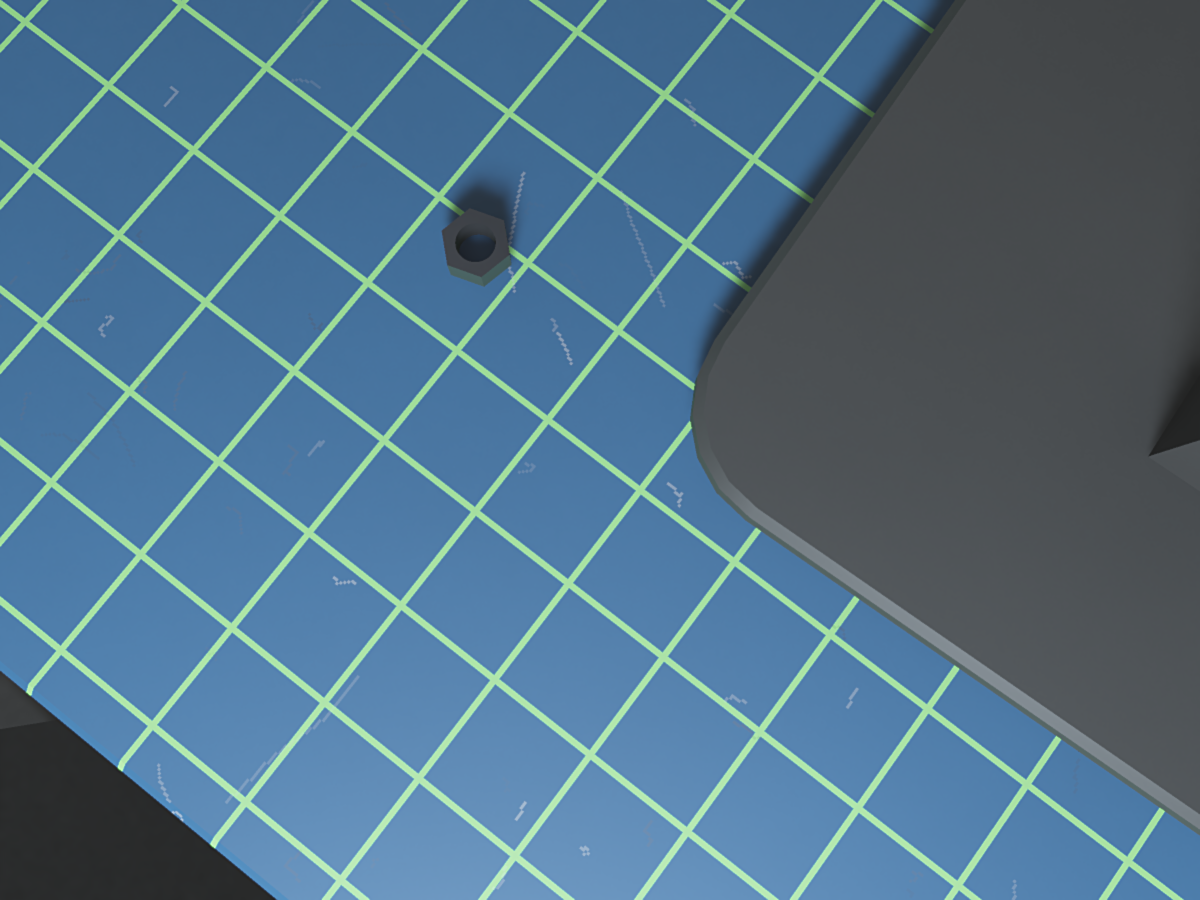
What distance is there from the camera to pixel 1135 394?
0.226 metres

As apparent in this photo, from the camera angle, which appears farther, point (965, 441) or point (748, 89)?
point (748, 89)

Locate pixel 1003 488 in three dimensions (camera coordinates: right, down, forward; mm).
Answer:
(78, 7, 223)

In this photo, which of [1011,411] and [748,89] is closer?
[1011,411]

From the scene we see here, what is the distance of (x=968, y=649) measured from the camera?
8.59 inches

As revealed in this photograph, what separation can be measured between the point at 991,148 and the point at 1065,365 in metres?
0.047

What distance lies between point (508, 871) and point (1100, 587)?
0.126 m

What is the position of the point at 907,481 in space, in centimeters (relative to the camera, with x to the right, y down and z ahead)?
(6.0, 0.6, 22.3)

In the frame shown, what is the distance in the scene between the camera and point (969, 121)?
0.771 ft

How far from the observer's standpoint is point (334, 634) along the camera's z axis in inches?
8.93

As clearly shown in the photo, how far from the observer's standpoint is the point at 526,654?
227 millimetres

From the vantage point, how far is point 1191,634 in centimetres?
21.9

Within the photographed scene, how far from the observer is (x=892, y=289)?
0.229m

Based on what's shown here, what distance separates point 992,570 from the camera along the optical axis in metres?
0.221

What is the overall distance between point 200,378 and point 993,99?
17.2 cm

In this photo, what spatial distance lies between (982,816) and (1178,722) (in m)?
0.041
